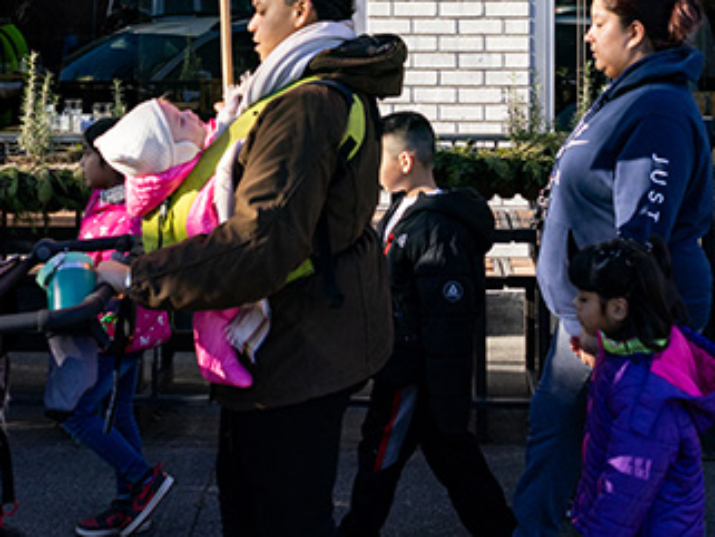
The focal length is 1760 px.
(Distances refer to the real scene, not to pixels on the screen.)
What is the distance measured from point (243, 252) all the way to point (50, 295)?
0.51 metres

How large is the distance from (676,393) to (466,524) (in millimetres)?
1630

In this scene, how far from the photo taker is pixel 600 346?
4.15 m

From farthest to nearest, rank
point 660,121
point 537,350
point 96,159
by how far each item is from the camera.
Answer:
point 537,350, point 96,159, point 660,121

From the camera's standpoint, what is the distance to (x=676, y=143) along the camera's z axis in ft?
15.5

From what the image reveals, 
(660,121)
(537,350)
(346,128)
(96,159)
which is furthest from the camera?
(537,350)

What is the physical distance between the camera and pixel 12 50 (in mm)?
10327

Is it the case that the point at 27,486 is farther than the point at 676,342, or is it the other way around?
the point at 27,486

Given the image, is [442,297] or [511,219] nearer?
[442,297]

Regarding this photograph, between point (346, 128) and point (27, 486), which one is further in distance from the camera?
point (27, 486)

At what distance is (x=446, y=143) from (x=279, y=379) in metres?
4.62

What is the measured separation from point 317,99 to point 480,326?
10.3ft

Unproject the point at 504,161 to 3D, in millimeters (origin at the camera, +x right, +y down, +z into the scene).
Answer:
(593, -431, 7057)

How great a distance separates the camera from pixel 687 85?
493cm

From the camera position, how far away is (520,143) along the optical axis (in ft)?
25.4

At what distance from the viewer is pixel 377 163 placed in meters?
4.03

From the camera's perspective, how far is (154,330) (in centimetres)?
578

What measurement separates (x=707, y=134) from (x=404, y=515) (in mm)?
1929

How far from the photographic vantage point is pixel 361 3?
9.86 metres

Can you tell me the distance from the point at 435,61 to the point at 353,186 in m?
5.95

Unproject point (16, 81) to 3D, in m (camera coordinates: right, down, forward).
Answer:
(-1.99, -1.09, 10.37)

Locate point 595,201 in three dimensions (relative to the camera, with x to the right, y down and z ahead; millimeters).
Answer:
(664, -186, 4868)

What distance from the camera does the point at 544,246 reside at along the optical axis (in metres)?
4.99
